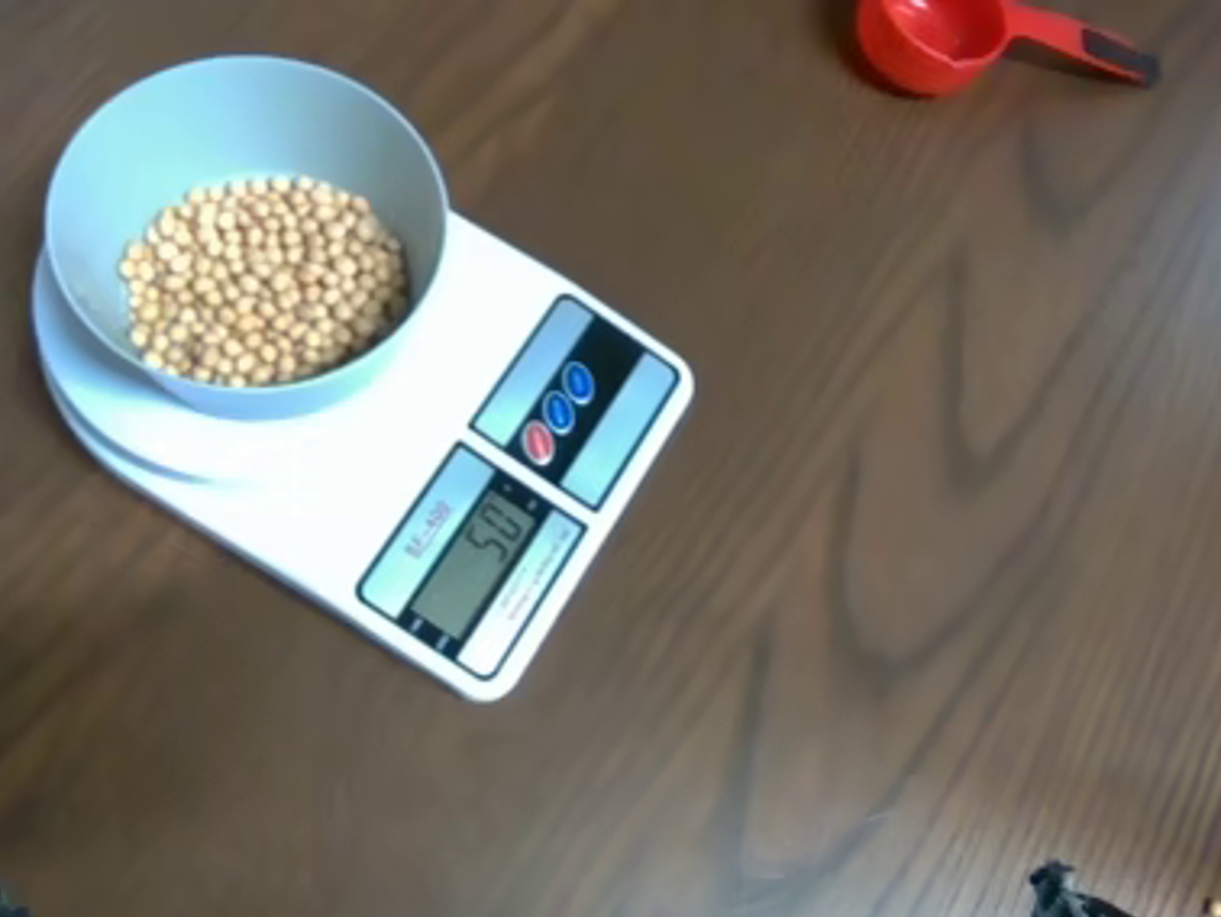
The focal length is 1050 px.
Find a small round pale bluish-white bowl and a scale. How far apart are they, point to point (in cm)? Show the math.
Small round pale bluish-white bowl: at (227, 117), depth ~ 34.6 cm
Scale: at (421, 502), depth ~ 36.2 cm
Offset in the image plane ~ 14.1 cm
Depth offset = 36.2 - 34.6 = 1.6 cm
Total distance = sqrt(offset in the image plane**2 + depth offset**2) = sqrt(14.1**2 + 1.6**2) = 14.2 cm
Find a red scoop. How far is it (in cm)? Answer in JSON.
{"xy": [948, 59], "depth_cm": 44.4}
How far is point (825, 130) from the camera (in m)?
0.461
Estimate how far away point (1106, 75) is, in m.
0.492
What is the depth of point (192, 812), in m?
0.343
